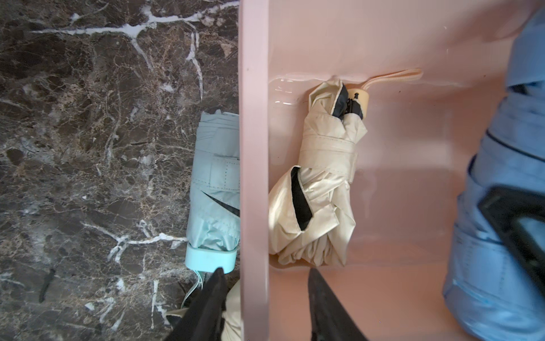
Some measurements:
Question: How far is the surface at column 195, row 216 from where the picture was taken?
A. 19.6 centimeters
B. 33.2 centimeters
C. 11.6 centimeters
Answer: A

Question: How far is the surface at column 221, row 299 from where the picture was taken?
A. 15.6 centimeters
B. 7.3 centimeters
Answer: B

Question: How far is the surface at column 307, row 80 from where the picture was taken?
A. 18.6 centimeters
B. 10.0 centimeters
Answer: A

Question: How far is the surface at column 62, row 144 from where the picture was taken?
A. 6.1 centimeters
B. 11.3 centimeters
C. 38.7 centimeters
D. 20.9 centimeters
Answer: D

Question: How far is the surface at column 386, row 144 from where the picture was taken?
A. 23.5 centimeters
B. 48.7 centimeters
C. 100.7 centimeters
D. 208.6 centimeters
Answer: A

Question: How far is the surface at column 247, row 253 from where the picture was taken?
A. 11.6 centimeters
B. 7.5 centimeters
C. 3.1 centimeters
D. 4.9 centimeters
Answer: B

